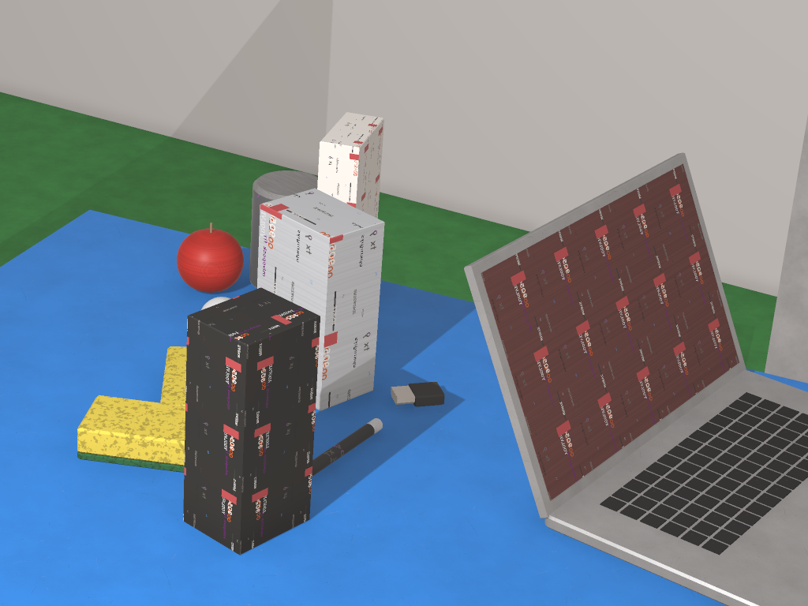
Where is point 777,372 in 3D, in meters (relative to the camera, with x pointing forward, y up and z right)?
(3.049, -0.111, 0.592)

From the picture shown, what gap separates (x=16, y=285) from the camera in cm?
191.0

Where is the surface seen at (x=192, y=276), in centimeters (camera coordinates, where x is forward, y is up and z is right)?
(189.5, 2.6, -20.9)

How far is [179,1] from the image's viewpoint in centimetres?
461.0

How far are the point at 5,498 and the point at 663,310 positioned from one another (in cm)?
60.1

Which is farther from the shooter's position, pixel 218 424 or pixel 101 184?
pixel 101 184

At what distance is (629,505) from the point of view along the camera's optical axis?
1.59 meters

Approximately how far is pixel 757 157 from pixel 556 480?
2601mm

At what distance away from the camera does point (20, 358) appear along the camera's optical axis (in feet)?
5.82

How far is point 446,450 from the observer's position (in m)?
1.67

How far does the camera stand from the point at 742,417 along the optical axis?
173.6cm

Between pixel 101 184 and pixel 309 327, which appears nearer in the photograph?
pixel 309 327

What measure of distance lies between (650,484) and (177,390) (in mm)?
419

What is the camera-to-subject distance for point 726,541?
1547mm

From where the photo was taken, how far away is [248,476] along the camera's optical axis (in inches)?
58.25

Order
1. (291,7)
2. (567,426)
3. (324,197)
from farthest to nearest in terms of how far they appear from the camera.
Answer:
(291,7)
(324,197)
(567,426)

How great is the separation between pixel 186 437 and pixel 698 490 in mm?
435

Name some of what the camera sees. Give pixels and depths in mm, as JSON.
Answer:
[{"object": "box", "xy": [327, 281], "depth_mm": 1665}, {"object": "marker", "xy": [346, 445], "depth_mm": 1650}]
